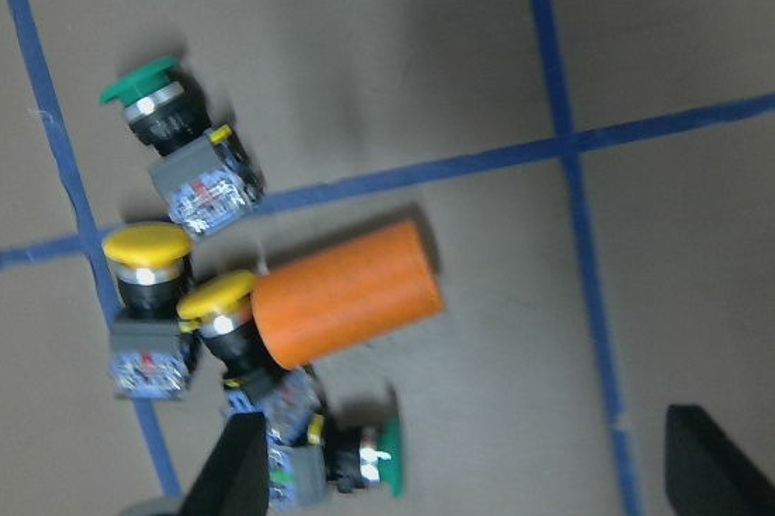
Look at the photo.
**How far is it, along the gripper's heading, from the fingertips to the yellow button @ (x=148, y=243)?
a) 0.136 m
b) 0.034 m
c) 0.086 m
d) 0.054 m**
a) 0.136 m

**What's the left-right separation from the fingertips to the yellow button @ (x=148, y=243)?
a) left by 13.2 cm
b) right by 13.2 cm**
a) left by 13.2 cm

